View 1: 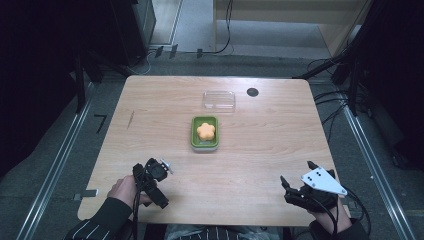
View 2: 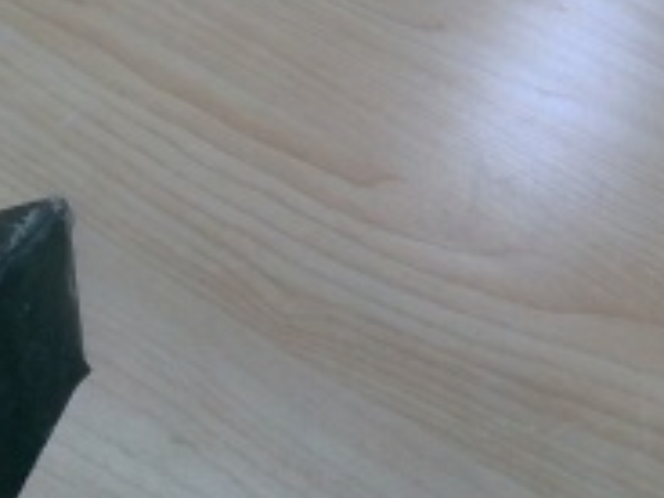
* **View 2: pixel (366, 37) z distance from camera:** 31.9 cm
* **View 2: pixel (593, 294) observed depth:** 27.0 cm
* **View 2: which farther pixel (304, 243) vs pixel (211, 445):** pixel (304, 243)
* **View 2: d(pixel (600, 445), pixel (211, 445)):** 11.6 cm
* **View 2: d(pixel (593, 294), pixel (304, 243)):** 10.2 cm
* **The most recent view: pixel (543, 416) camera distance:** 23.7 cm
